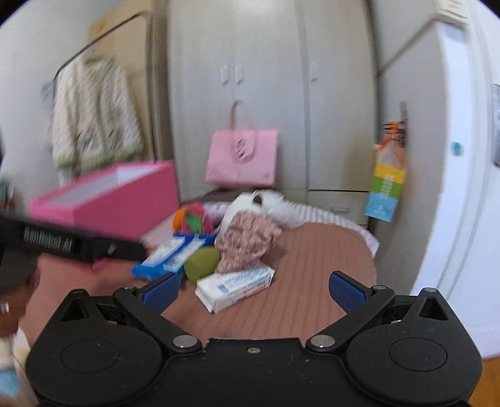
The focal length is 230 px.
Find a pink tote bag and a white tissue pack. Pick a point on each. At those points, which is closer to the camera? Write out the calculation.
Pink tote bag: at (242, 158), depth ~ 101.9 cm
White tissue pack: at (219, 291), depth ~ 24.3 cm
Depths: 24.3 < 101.9
Closer: white tissue pack
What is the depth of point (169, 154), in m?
1.375
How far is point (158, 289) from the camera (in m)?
0.101
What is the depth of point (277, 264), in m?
0.324
